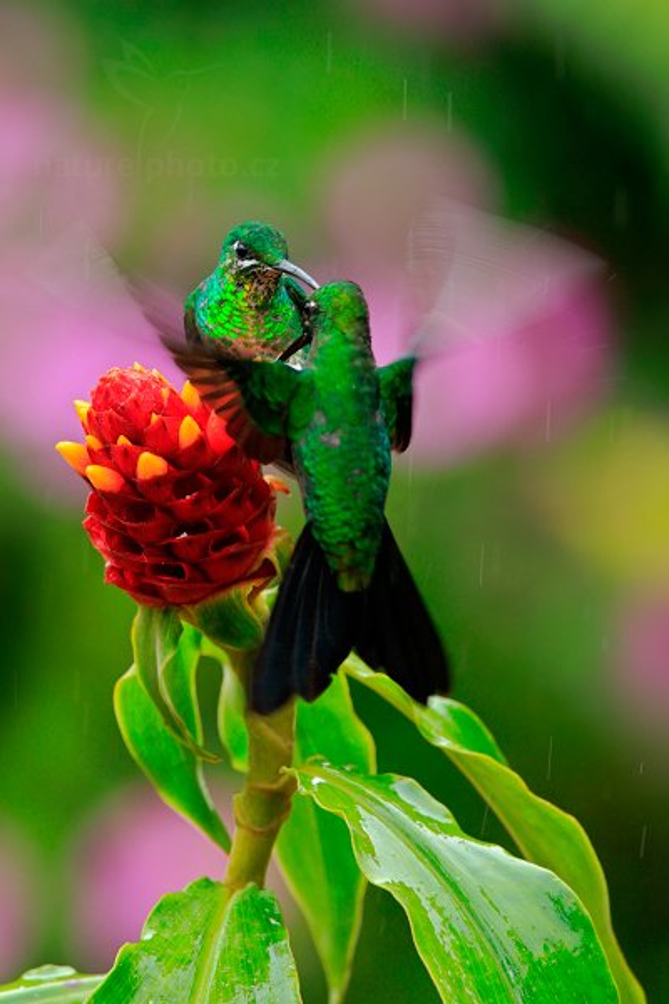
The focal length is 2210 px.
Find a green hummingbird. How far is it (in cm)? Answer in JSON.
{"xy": [335, 501], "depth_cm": 60.0}
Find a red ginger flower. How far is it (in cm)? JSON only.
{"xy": [169, 492], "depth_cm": 58.9}
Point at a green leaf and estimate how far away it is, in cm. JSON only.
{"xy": [467, 897], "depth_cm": 58.9}
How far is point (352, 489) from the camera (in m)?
0.601
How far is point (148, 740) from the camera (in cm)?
72.3
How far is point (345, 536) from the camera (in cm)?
59.9
